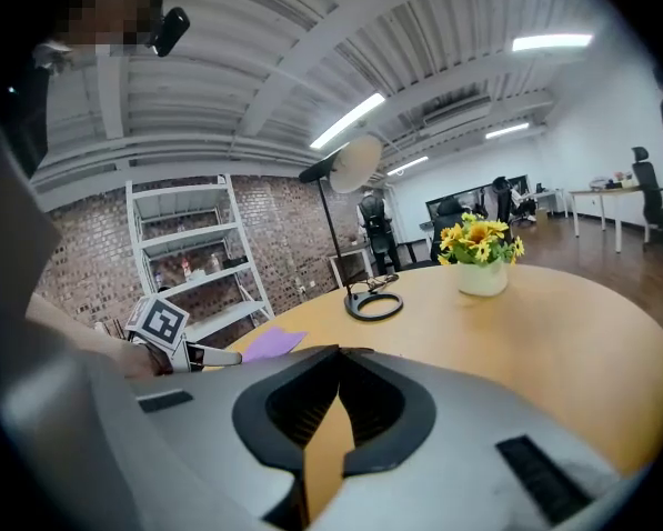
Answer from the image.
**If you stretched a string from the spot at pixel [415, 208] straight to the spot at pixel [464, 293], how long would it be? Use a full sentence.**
distance from the spot at pixel [415, 208] to the spot at pixel [464, 293] is roughly 18.3 ft

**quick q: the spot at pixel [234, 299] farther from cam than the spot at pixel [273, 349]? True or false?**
true

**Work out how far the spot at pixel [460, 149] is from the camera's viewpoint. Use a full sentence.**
From the viewpoint of this photo, the spot at pixel [460, 149] is 11.3 ft away.

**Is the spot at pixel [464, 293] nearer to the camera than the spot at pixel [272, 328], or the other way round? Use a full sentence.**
Between the spot at pixel [272, 328] and the spot at pixel [464, 293], the one more in the foreground is the spot at pixel [464, 293].

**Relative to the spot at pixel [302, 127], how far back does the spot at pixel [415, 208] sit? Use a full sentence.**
The spot at pixel [415, 208] is more remote from the camera than the spot at pixel [302, 127] by 8.6 ft.

